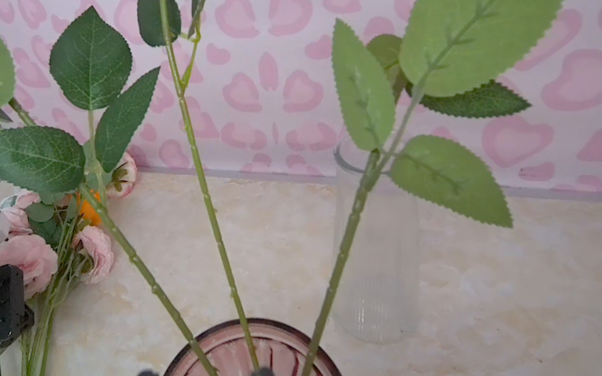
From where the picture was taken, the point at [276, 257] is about 55 centimeters away.
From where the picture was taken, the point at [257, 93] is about 62 centimeters away.
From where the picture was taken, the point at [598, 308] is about 49 centimeters away.
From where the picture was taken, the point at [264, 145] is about 67 centimeters away.
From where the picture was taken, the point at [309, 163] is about 68 centimeters away.
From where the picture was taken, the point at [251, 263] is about 55 centimeters away.
